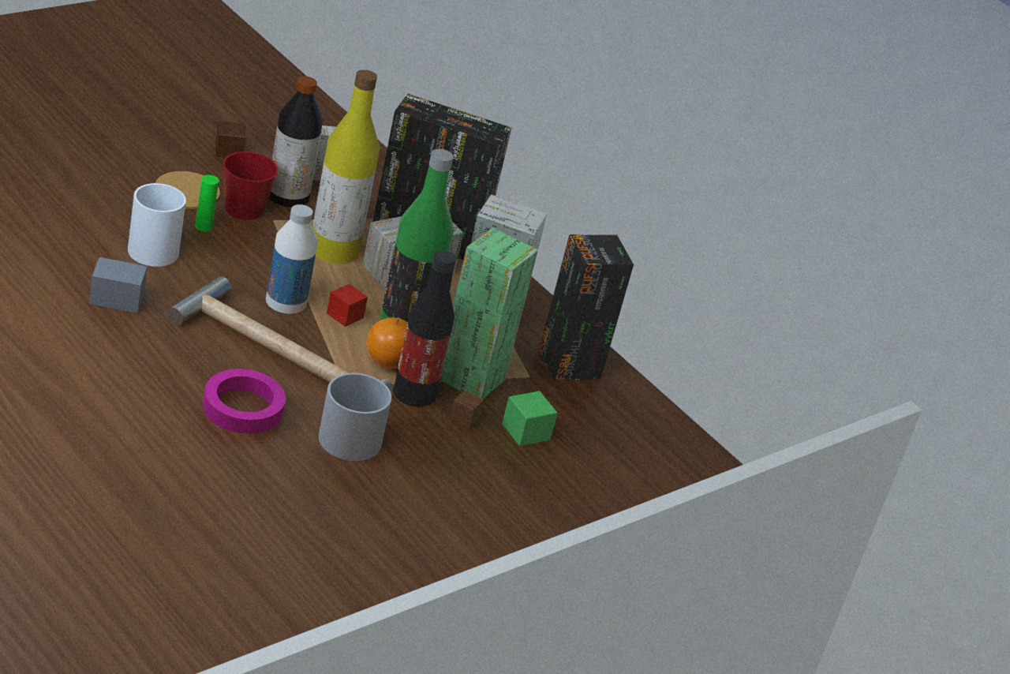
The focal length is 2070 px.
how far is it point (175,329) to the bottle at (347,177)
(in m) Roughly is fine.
Somewhere around 0.3 m.
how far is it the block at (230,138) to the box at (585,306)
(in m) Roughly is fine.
Somewhere around 0.7 m.
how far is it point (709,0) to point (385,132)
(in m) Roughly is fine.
Somewhere around 1.4 m.
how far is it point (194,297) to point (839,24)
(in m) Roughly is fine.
Somewhere around 3.4 m.
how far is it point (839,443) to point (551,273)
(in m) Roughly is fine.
Somewhere around 2.1 m.
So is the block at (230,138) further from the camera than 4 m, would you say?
nope
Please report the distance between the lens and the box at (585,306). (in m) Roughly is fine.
Somewhere near 2.9 m.
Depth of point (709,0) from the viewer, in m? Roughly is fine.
Somewhere near 5.9 m.
